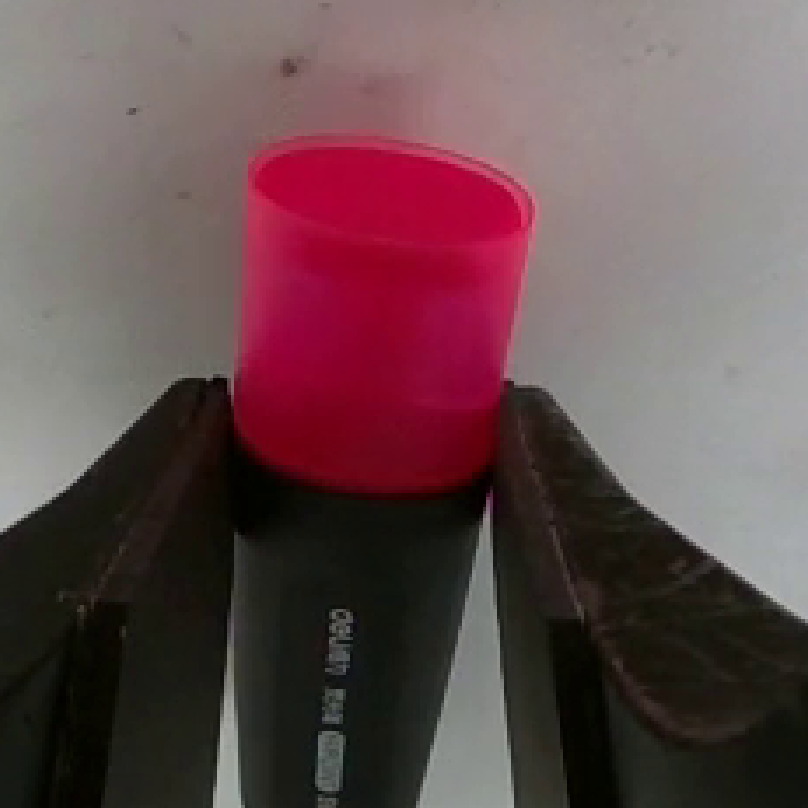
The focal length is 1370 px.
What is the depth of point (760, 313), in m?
0.150
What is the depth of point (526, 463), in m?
0.121
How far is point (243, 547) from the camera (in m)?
0.096
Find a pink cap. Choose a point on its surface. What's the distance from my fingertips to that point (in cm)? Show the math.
Where the fingertips would meet: pixel (372, 410), depth: about 14.9 cm
Pink cap: pixel (383, 243), depth: about 12.0 cm
Ahead = object depth - fingertip depth = 12.0 - 14.9 = -2.9 cm
Right of the fingertips: about 0.2 cm
Down from the fingertips: about -1.8 cm
Distance = sqrt(ahead^2 + right^2 + down^2) = sqrt((-2.9)^2 + 0.2^2 + (-1.8)^2) = 3.4 cm
